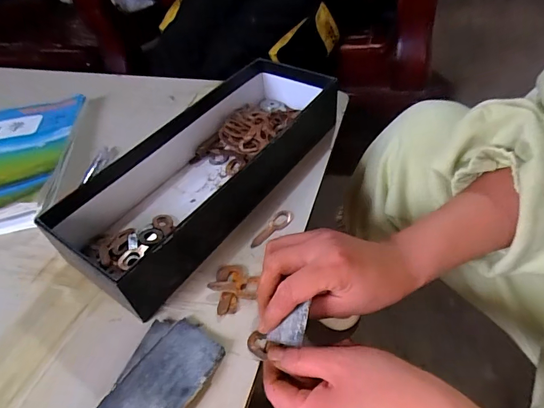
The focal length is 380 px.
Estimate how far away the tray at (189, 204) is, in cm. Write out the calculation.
Opposite edges: (294, 67), (90, 280)
Actual span ≈ 33.9 cm
Apparent span = sqrt((294 - 90)^2 + (280 - 67)^2) = 295 px
Depth = focal length * actual span / apparent span = 380 * 33.9 / 295 = 43.7 cm
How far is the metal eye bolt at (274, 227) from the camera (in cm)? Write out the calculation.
Opposite edges: (252, 248), (289, 211)
Actual span ≈ 5.4 cm
Apparent span = sqrt((289 - 252)^2 + (248 - 211)^2) = 52 px
Depth = focal length * actual span / apparent span = 380 * 5.4 / 52 = 39.5 cm
